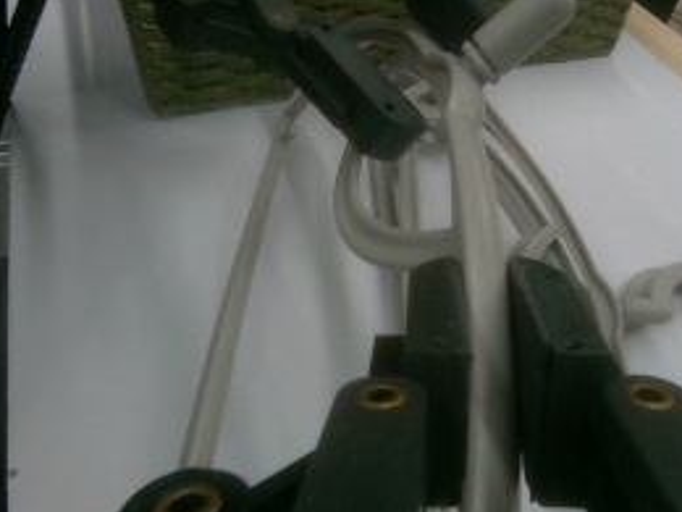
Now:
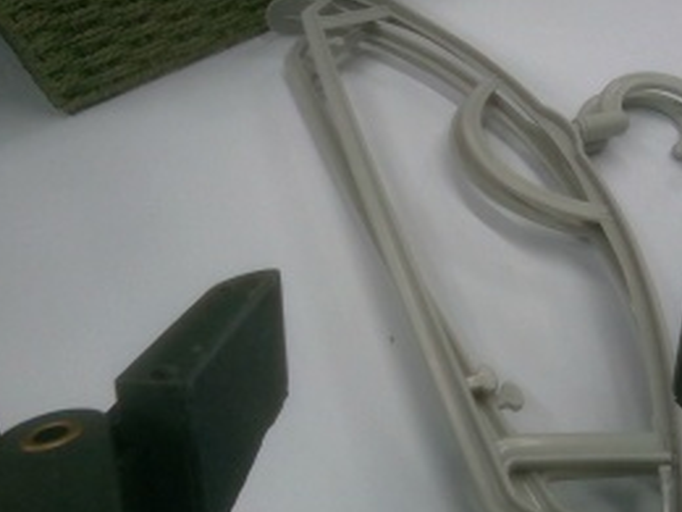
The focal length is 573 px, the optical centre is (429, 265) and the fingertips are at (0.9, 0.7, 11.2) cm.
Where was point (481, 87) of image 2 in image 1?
[548, 230]
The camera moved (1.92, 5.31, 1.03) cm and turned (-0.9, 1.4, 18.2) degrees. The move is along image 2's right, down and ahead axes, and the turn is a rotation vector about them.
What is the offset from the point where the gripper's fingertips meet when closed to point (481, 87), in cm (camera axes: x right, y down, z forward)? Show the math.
In image 1: (548, 230)
Lens distortion: small
Without the rotation = (548, 230) rotated by (0.9, -1.4, -18.2) degrees = (516, 188)
Parallax in y = 188 - 87 = 101 px
Pixels from centre = 188 - 265 = -77 px
Depth = (focal length * move down - pixels from centre * move ahead) / parallax = (573 * 5.31 - (-77) * 1.03) / 101 = (3042.63 - (-79.31)) / 101 = 3121.94 / 101 = 30.9 cm
Right of the camera = (x - centre x) * depth / focal length = (481 - 429) * 30.9 / 573 = 2.8 cm
Down from the camera = (y - centre y) * depth / focal length = (87 - 265) * 30.9 / 573 = -9.6 cm
From the fingertips = (right, down, depth) - fingertips = (2.8, -9.6, 30.9) - (0.9, 0.7, 11.2) = (1.9, -10.3, 19.7) cm
If I closed now, would that point be between the fingertips? no
